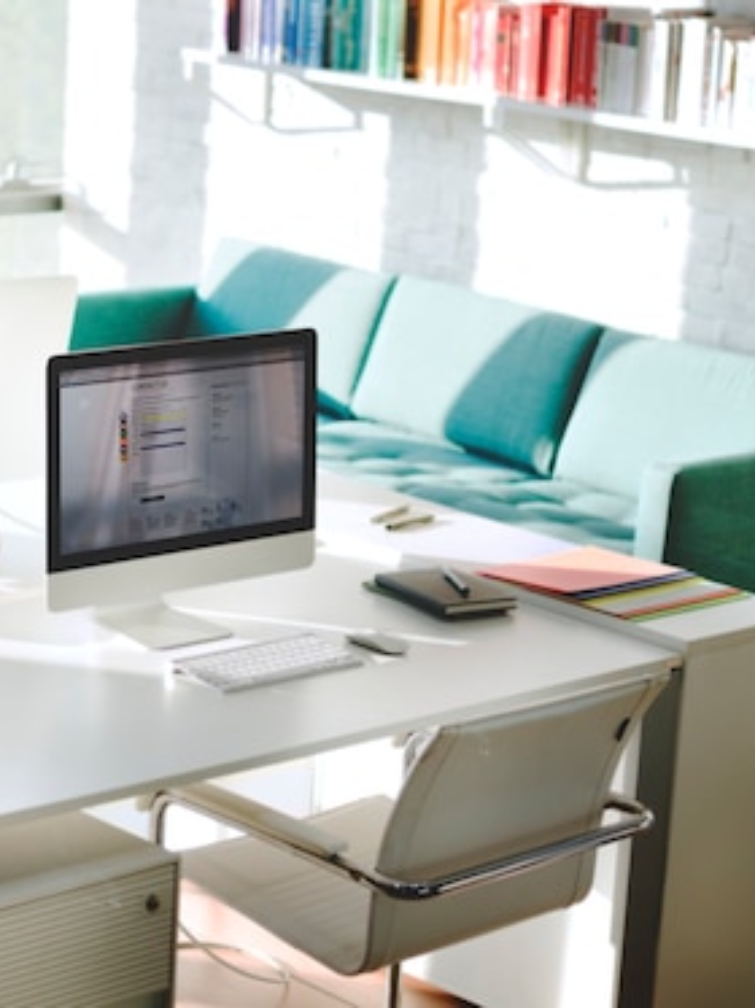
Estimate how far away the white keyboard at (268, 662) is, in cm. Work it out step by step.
Edge pixels: (186, 678), (351, 645)
Real span ≈ 25.9 cm
Apparent span = √((351 - 186)² + (678 - 645)²) = 168 px
Focal length ≈ 2440 px
Depth = focal length × real span / apparent span = 2440 × 25.9 / 168 = 376.2 cm
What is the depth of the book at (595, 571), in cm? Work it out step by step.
Edge pixels: (478, 572), (686, 573)
Real span ≈ 35.9 cm
Apparent span = √((686 - 478)² + (573 - 572)²) = 208 px
Depth = focal length × real span / apparent span = 2440 × 35.9 / 208 = 421.1 cm
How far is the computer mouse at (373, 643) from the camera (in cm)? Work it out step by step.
Edge pixels: (347, 634), (407, 652)
Real span ≈ 10.0 cm
Apparent span = √((407 - 347)² + (652 - 634)²) = 63 px
Depth = focal length × real span / apparent span = 2440 × 10.0 / 63 = 387.3 cm
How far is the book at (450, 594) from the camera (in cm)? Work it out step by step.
Edge pixels: (377, 572), (508, 613)
Real span ≈ 22.9 cm
Apparent span = √((508 - 377)² + (613 - 572)²) = 137 px
Depth = focal length × real span / apparent span = 2440 × 22.9 / 137 = 407.9 cm
